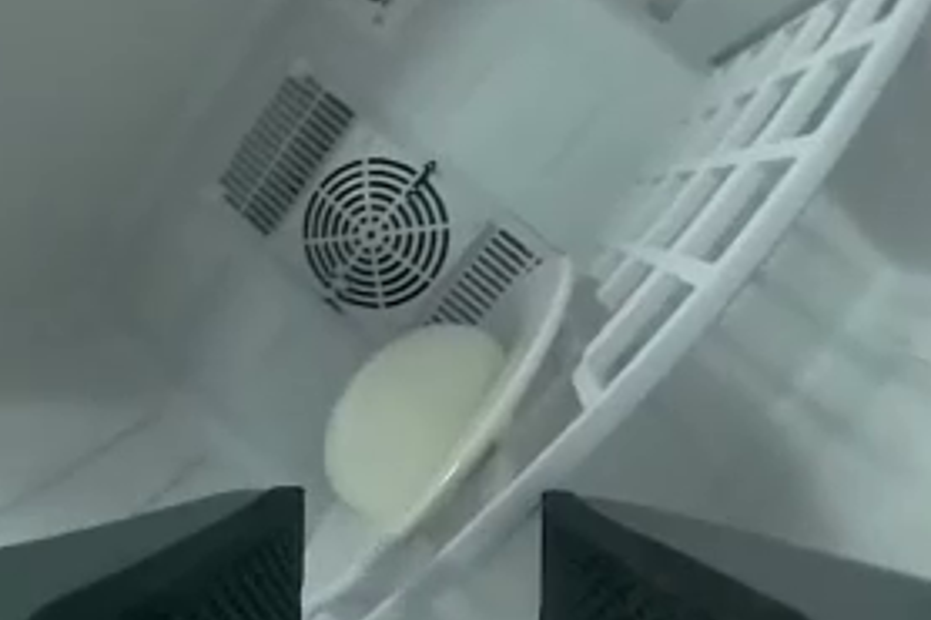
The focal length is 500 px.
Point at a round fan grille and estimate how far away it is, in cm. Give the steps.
Location: (363, 222)
Edges: (376, 155), (376, 310)
Size in the image = 310 − 155 = 155 px
Real size ≈ 8.4 cm
Depth = focal length × real size ÷ size in the image = 500 × 8.4 ÷ 155 = 27.1 cm
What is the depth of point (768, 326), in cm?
24.3
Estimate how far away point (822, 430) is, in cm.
21.2
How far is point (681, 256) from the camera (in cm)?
12.4
